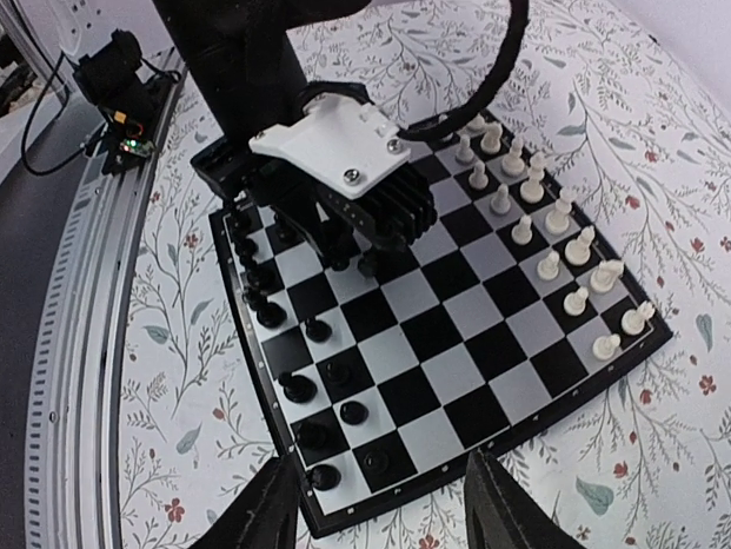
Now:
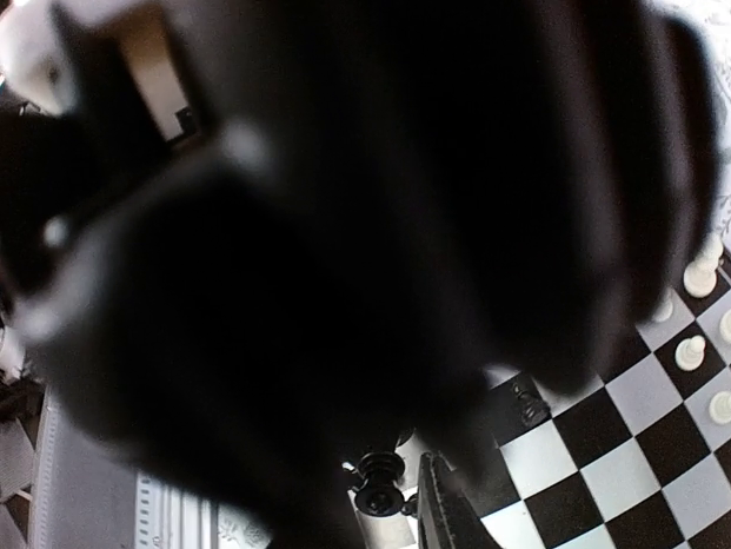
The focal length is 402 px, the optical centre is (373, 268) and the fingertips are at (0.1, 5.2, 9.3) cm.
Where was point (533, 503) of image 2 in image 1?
[406, 325]
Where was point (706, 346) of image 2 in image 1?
[534, 231]
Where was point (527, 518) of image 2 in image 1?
[403, 337]
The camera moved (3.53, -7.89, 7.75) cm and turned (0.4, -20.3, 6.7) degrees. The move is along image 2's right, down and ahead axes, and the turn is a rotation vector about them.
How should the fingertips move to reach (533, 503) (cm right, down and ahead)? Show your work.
Match in image 1: (406, 325)
Lens distortion: too large to triangulate
Depth by eye ≈ 16.8 cm
Right of the camera ≈ 8.1 cm
Down from the camera ≈ 11.9 cm
From the fingertips = (right, down, depth) − fingertips = (8.1, 11.9, 16.8) − (0.1, 5.2, 9.3) = (8.0, 6.7, 7.5) cm
Between the fingers? no
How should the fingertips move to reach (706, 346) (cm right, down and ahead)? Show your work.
Match in image 1: (534, 231)
Lens distortion: too large to triangulate
Depth by eye ≈ 15.5 cm
Right of the camera ≈ 17.2 cm
Down from the camera ≈ 4.1 cm
From the fingertips = (right, down, depth) − fingertips = (17.2, 4.1, 15.5) − (0.1, 5.2, 9.3) = (17.1, -1.1, 6.2) cm
Between the fingers? no
